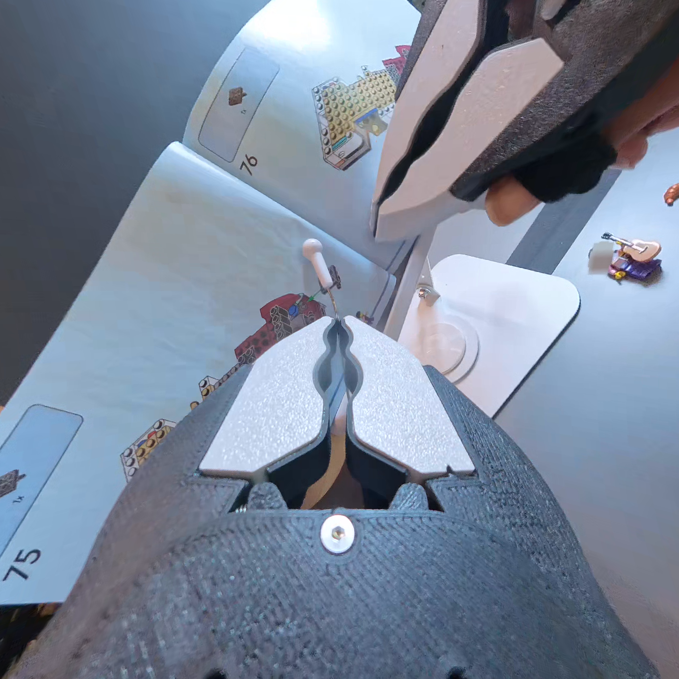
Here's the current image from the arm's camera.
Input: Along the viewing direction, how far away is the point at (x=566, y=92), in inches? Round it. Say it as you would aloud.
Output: Three inches.
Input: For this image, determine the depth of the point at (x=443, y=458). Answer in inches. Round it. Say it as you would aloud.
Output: Three inches.
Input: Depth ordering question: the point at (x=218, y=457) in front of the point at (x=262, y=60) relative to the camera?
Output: Yes.
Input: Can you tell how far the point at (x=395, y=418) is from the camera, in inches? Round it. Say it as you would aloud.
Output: Three inches.
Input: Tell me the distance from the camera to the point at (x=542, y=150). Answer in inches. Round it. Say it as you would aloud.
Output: Three inches.
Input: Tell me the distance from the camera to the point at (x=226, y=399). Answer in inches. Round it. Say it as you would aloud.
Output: Three inches.
